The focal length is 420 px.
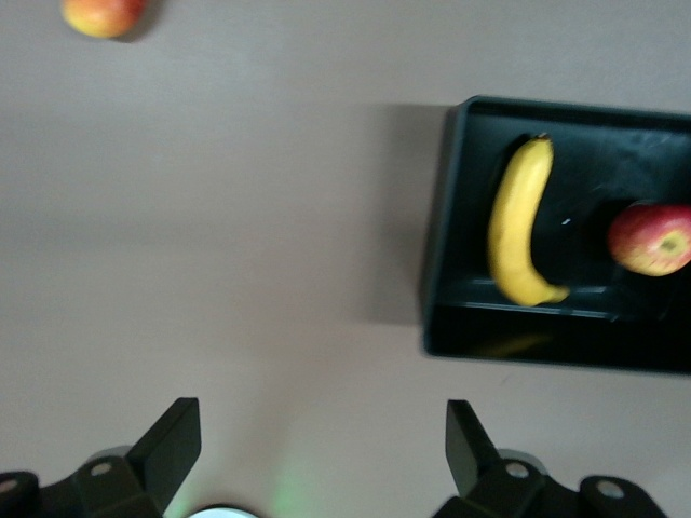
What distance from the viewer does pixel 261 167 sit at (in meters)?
0.447

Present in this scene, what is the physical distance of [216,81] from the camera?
0.416 metres

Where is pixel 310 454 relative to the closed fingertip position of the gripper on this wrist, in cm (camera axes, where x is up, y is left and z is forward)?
(-21.2, 4.5, 43.3)

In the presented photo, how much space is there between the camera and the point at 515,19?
15.34 inches

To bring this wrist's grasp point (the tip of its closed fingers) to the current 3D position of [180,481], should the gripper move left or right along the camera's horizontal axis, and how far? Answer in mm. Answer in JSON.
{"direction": "left", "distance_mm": 43}

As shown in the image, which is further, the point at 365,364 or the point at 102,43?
the point at 365,364

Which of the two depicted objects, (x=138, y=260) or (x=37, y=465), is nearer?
(x=138, y=260)

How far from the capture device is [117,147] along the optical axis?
441mm

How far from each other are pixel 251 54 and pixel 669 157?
44.1 centimetres

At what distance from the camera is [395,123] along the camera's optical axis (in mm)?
428

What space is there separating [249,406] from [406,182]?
1.189 ft

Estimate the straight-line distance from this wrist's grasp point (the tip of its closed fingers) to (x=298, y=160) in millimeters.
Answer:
330

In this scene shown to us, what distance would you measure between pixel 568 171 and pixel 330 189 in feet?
0.832

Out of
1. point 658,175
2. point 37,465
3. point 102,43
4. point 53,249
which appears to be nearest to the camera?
point 102,43

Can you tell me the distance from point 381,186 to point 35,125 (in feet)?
1.209

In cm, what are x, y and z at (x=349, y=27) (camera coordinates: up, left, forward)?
(22.5, 0.0, 39.6)

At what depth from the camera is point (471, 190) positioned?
0.452m

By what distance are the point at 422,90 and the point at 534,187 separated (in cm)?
14.6

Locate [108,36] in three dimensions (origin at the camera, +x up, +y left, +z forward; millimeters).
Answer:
(206, 217, 375)

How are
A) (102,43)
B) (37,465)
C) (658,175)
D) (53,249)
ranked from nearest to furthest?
(102,43) < (658,175) < (53,249) < (37,465)

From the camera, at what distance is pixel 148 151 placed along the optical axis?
0.442m

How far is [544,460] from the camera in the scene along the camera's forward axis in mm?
589

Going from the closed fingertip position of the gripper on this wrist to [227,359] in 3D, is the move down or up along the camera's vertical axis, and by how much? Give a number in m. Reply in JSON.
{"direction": "down", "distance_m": 0.062}

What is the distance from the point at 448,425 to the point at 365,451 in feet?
1.616

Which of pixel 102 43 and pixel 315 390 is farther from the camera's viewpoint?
pixel 315 390

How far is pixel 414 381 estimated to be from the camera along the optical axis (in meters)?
0.545

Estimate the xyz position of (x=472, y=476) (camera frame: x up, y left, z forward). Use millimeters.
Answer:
(-60, -35, 118)
